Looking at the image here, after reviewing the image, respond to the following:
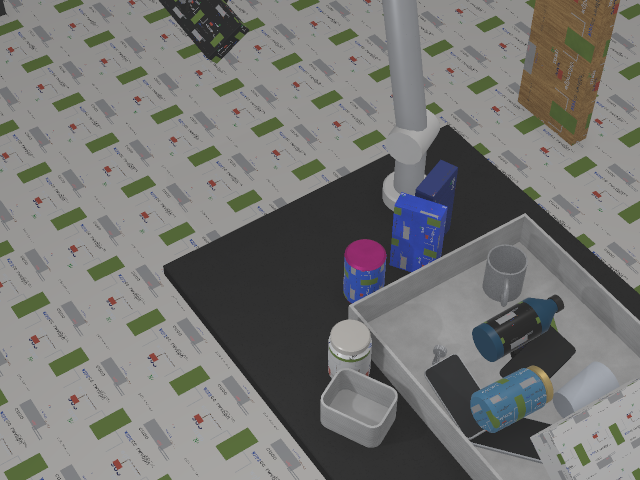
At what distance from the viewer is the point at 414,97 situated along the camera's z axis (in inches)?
80.08

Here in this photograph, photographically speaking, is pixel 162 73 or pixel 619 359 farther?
pixel 162 73

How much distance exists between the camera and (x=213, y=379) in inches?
106.86

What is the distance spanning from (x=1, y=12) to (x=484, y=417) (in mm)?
2425

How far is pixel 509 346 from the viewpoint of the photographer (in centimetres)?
190.8

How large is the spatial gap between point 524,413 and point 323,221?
59.0cm

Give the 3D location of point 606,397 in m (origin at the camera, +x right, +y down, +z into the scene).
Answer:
(0.450, 0.247, 1.787)

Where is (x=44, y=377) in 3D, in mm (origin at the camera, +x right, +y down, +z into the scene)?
(-657, 328, 2715)

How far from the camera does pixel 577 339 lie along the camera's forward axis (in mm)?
2023

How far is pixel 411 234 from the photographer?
2051 mm

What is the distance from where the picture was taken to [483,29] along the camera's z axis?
11.832 feet

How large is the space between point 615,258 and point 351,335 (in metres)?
1.297

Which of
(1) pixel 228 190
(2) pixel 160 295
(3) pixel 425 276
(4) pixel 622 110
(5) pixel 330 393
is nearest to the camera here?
(5) pixel 330 393

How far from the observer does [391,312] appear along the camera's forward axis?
206.1 centimetres

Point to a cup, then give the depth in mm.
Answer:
[584,389], 1870 mm

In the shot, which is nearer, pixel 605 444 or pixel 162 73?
pixel 605 444

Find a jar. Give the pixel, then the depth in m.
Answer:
(349, 347), 1.885 m

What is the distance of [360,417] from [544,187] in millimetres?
1422

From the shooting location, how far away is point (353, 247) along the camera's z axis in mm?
2022
